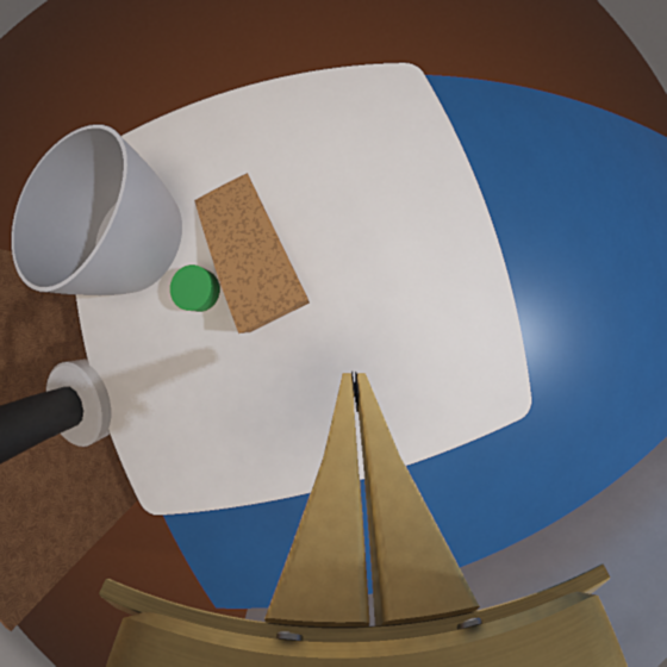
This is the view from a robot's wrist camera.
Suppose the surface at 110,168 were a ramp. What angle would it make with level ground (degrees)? 86
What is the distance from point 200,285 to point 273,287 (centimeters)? 6.3
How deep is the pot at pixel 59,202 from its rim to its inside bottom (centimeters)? 10.7
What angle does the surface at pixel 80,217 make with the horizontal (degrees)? 84
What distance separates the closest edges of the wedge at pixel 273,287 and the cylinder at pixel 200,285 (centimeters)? 0.7
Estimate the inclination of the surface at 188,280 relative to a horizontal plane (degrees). 0
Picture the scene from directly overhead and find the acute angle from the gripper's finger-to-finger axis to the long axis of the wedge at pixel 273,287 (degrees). 63
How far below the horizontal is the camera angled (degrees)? 87
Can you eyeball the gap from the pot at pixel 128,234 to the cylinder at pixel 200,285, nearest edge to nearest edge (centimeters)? 1.7
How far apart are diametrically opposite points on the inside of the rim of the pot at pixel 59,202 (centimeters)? 11.9
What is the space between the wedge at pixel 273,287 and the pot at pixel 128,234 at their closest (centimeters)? 1.6
